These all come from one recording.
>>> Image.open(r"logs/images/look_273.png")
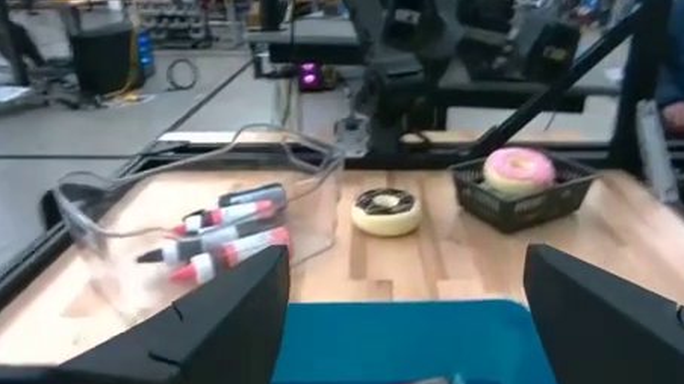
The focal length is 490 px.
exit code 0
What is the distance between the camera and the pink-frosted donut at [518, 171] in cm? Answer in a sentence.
The camera is 57.2 cm from the pink-frosted donut at [518, 171].

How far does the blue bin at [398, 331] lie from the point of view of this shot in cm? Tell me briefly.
35.6 cm.

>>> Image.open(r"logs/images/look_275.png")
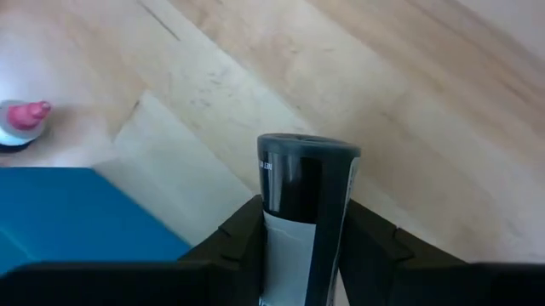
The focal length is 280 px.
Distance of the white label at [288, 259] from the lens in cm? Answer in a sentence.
It's about 8.3 cm away.

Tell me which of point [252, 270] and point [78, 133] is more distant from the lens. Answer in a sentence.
Point [78, 133] is further away.

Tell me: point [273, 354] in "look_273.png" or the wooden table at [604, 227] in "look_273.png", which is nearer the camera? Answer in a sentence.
Point [273, 354] in "look_273.png" is closest.

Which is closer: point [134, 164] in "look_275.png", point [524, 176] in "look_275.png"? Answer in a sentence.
The nearer one is point [524, 176] in "look_275.png".

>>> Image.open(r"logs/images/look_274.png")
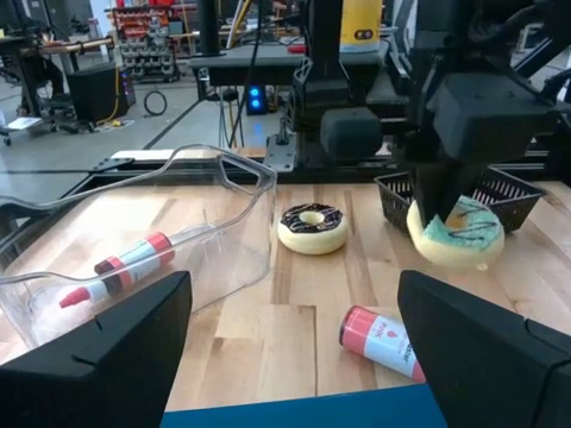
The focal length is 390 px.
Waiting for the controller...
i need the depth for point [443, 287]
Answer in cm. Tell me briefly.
Estimated at 9.5 cm.

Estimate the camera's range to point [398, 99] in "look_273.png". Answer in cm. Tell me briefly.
Roughly 68.9 cm from the viewpoint.

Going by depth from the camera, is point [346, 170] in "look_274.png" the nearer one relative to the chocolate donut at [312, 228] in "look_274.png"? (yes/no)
No

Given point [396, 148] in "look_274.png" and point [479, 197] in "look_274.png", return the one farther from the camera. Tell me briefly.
Point [479, 197] in "look_274.png".

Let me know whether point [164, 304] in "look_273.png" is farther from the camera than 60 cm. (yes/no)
No

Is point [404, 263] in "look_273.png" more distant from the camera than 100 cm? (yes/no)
No

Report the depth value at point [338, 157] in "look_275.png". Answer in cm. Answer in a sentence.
I'd estimate 8.0 cm.

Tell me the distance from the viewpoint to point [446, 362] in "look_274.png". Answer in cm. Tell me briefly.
8.6 cm, roughly.

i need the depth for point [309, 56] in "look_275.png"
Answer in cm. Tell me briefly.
About 13.4 cm.

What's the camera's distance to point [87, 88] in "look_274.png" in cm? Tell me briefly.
Roughly 393.5 cm.

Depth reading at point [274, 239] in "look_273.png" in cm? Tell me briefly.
Around 50.6 cm.

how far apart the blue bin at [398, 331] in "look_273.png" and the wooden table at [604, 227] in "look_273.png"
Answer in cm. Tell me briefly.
About 35.1 cm, straight-line.

